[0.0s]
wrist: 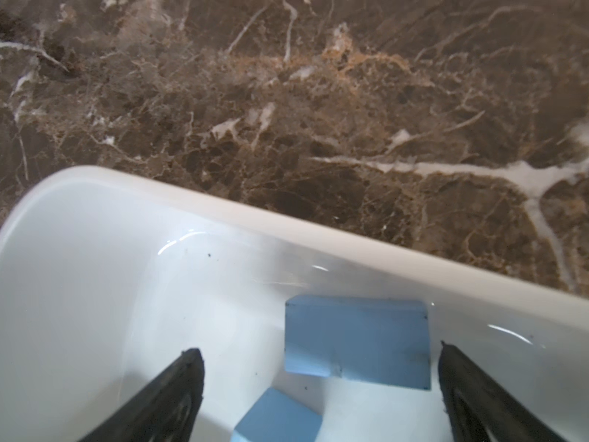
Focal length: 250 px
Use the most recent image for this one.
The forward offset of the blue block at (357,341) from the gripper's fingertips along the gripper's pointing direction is 0.8cm.
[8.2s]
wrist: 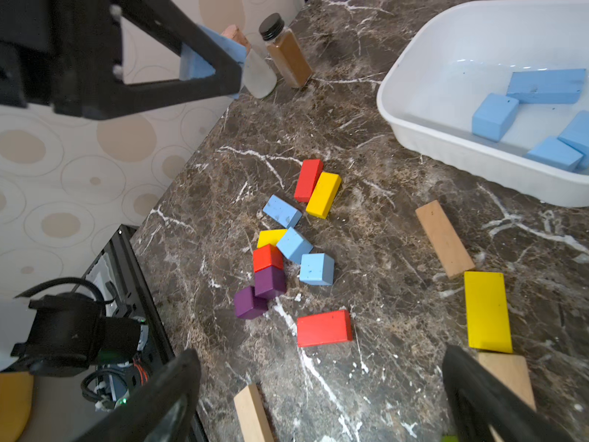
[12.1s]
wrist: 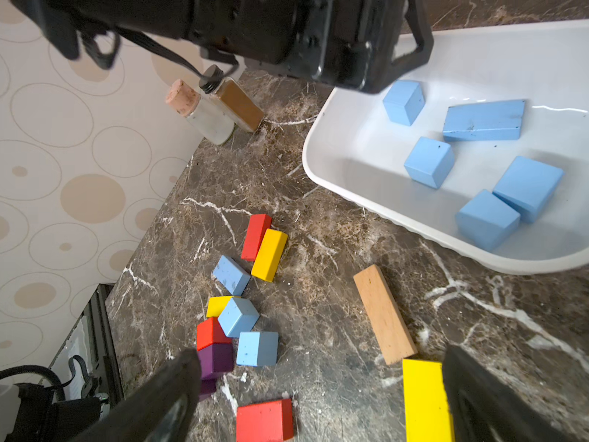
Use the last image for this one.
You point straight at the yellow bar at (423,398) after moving 7.4cm to the right and 9.9cm down.
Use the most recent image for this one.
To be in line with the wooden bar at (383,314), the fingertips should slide 5.3cm to the right.
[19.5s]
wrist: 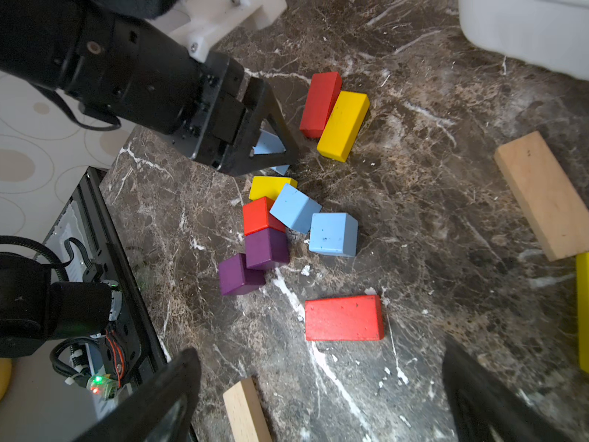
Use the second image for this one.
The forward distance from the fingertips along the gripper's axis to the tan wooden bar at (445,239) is 15.2cm.
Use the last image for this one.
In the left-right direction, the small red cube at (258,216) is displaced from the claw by 5.9cm to the left.
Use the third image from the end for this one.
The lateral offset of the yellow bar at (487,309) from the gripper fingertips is 14.2cm to the right.
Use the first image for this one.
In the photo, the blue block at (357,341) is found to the right of the gripper.
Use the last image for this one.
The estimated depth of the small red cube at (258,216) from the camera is 23.1cm.
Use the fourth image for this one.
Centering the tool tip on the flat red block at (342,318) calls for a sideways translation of 1.6cm to the right.
